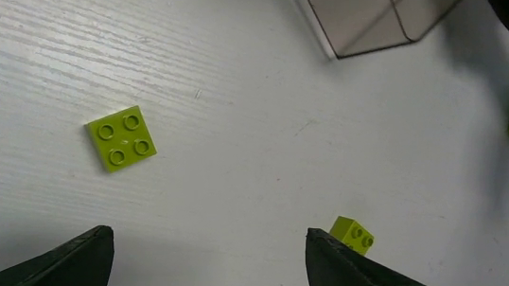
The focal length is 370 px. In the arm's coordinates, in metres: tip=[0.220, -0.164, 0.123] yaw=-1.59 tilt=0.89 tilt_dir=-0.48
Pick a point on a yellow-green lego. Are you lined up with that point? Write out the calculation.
Yellow-green lego: at (121, 138)
Spot straight below the gripper: (133, 202)
Offset right in the image ≈ -0.012 m
Offset up in the image ≈ 0.041 m
Image right, in the arm's axes = (cos(yaw), sin(yaw)) = (cos(-1.59), sin(-1.59)) = (-0.019, -1.000)
Image up, in the arm's axes = (-sin(yaw), cos(yaw)) = (1.000, -0.019)
Move = offset right · image right + offset up · image up = -0.012 · (-0.019, -1.000) + 0.041 · (1.000, -0.019) = (0.041, 0.011) m
Goal = tip + move = (0.220, -0.164) + (0.041, 0.011) = (0.261, -0.153) m
Distance to move = √(0.041² + 0.011²) = 0.042 m
Lined up (within 0.02 m)? 0.042 ≥ 0.02, so no
